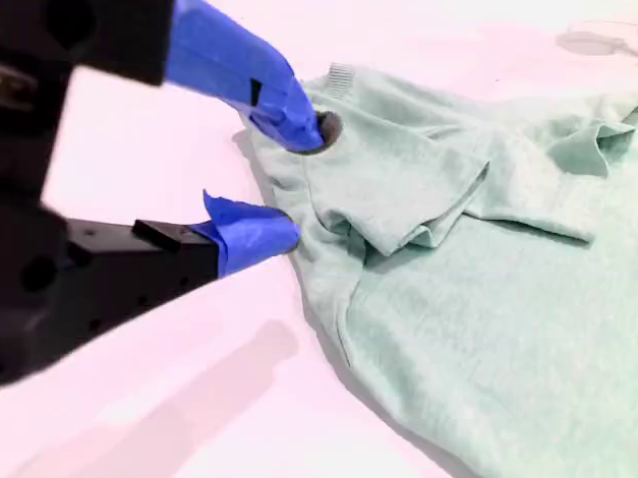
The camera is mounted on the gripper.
Prompt: Give me the depth of the surface at (x=477, y=191). Tell me briefly.
Response: About 16.8 centimeters from the camera.

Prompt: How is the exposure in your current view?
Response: Very bright, with the surface washed out.

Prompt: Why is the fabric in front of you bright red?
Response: It isn't red; the fabric is a pale green.

Prompt: Is distance camera to the surface at (x=534, y=256) smaller than 20 centimeters? Reply YES or NO.
Response: YES

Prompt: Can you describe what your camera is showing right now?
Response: My black gripper, with blue covering on its fingertips, is at a pale green piece of fabric that lies partly folded on a bright, whitish-pink surface.

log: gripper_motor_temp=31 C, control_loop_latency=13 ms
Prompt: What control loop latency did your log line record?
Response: 13 ms

